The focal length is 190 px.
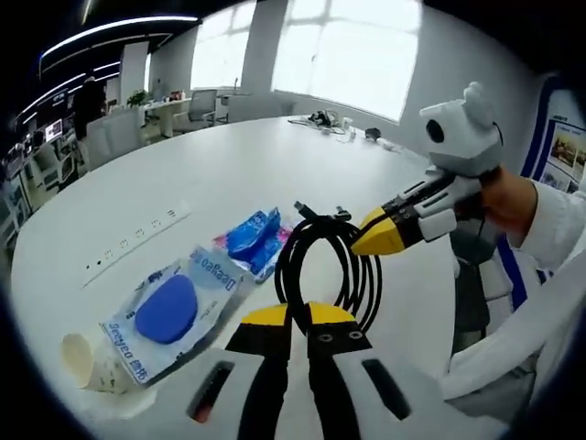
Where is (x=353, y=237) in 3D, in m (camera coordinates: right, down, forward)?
(0.049, 0.017, 0.166)

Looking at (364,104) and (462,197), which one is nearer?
(462,197)

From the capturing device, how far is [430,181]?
0.154 meters

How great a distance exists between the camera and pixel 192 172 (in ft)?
1.600

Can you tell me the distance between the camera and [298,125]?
116.5 centimetres

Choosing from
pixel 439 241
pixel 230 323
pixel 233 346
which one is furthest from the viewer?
pixel 439 241

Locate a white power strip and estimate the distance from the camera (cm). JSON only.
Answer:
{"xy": [138, 239], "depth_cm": 27.2}

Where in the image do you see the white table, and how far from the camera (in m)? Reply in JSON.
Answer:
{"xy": [228, 174], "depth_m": 0.504}

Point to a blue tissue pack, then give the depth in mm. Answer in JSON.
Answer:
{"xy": [255, 239], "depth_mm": 299}

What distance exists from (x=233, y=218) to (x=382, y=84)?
2.125m

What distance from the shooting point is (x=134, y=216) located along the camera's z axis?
31.1cm

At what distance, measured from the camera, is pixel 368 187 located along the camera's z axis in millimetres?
590

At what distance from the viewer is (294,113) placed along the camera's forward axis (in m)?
2.238

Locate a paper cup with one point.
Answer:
[81,359]

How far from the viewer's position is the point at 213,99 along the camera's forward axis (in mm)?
2194

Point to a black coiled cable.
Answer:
(361,280)

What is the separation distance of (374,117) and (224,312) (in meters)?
2.181

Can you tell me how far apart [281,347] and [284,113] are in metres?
2.674

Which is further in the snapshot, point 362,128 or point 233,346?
point 362,128

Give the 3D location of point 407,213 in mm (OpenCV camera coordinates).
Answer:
(87, -4, 136)

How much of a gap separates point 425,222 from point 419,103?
208.0 cm

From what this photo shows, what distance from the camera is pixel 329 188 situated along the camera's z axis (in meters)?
0.532
